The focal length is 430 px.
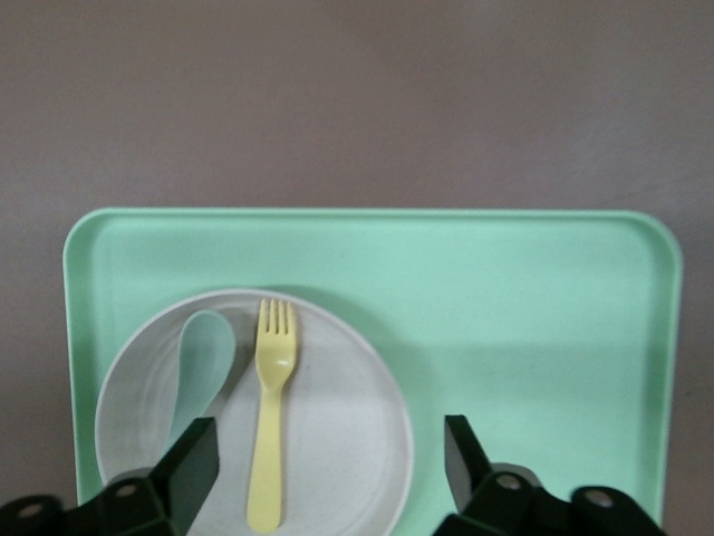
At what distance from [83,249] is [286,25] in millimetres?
198

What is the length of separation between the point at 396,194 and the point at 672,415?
0.734ft

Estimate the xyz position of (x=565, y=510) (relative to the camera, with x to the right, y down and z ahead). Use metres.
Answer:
(0.049, 0.057, 0.102)

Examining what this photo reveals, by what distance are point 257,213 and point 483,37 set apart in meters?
0.17

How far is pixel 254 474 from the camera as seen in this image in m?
0.29

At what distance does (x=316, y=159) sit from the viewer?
0.27 meters

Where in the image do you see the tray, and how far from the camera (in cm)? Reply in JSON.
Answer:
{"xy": [537, 323], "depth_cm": 27.0}

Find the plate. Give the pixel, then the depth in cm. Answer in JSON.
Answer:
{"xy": [346, 446], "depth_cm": 28.7}

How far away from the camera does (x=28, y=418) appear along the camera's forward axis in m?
0.31

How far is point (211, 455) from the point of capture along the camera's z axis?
0.14 metres

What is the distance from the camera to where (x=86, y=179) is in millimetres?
287

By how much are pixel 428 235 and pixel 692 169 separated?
0.16 meters

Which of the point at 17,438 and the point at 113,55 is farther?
the point at 17,438

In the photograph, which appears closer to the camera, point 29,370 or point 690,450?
point 690,450

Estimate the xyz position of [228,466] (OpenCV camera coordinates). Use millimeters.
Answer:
(-90, 135, 295)

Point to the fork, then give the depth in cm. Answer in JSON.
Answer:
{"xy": [272, 413], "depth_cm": 27.9}

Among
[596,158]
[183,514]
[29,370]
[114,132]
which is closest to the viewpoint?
[183,514]

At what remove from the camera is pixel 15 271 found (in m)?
0.30

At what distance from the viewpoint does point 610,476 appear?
0.903ft

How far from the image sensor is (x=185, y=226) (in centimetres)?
28.2
